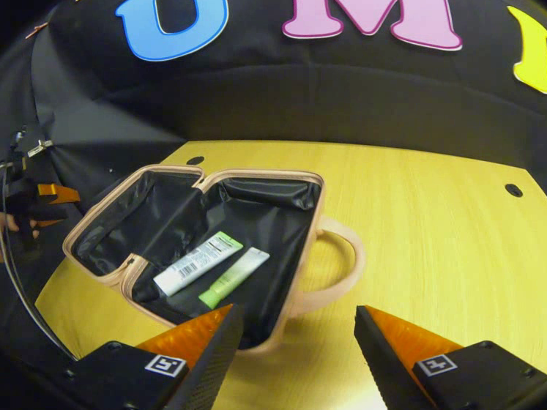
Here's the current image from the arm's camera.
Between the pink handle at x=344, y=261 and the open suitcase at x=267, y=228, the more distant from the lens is the open suitcase.
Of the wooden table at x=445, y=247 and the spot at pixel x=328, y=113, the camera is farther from the spot at pixel x=328, y=113.
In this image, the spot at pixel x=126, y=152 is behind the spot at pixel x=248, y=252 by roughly 12 inches.
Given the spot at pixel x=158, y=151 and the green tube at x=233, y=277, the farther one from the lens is the spot at pixel x=158, y=151.
